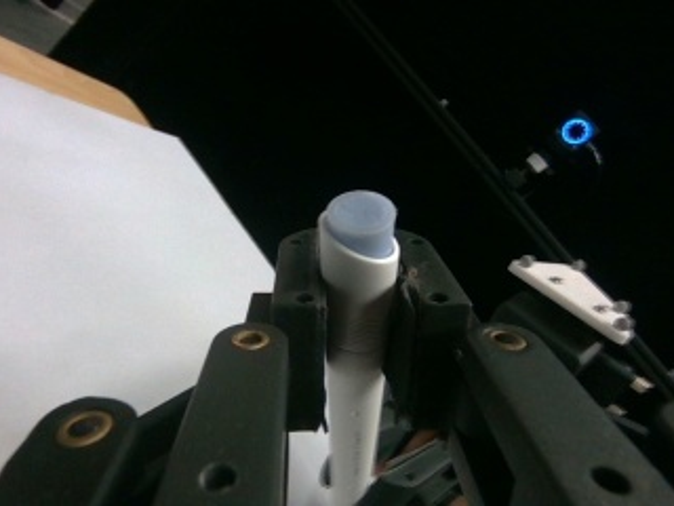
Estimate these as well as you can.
Say whether pixel (653, 298) is located less than 0.63 metres from the camera that shot this. Yes or no? No.
Next, the distance between pixel (546, 351) and pixel (483, 228). (in m) 1.082 metres.
Judging from the image, how far is pixel (630, 127) from pixel (626, 218) in m? 0.202 metres.
Okay, pixel (546, 351) versus pixel (483, 228): which one's closer to the camera? Pixel (546, 351).
Checking: how far is pixel (630, 127) from my camera right now in m? 1.058 metres.
